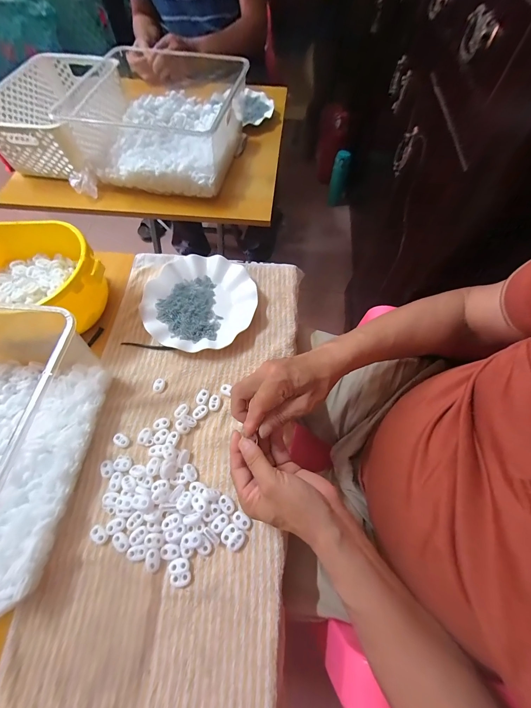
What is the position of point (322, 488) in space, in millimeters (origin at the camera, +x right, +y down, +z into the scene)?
(62, 147, 304)

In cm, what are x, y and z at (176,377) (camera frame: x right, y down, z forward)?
(-13.3, 3.5, 41.4)

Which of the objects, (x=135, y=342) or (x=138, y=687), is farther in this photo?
(x=135, y=342)

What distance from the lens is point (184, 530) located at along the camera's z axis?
1.047 feet

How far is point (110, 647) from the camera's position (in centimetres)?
28.9

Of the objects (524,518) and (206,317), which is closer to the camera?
(524,518)

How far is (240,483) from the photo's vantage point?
308 mm

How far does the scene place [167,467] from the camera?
0.35 meters

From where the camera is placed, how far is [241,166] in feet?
2.28

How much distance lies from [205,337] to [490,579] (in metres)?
0.39

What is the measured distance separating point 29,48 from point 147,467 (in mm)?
1492

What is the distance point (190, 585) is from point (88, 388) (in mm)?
268

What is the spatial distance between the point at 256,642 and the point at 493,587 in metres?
0.23

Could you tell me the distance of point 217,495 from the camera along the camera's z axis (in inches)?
13.26

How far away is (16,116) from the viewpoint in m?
0.61

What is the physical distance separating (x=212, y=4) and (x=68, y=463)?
4.264ft

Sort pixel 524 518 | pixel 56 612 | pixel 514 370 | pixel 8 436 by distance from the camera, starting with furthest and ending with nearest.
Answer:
1. pixel 8 436
2. pixel 56 612
3. pixel 514 370
4. pixel 524 518

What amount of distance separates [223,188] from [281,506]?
64.6cm

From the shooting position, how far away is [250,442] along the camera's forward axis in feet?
1.04

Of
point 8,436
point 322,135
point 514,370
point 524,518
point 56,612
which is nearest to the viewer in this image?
point 524,518

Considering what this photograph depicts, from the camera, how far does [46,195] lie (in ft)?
1.97

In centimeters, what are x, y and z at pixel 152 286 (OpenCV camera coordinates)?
(-18.8, -11.3, 46.1)

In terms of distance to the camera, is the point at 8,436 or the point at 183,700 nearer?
the point at 183,700
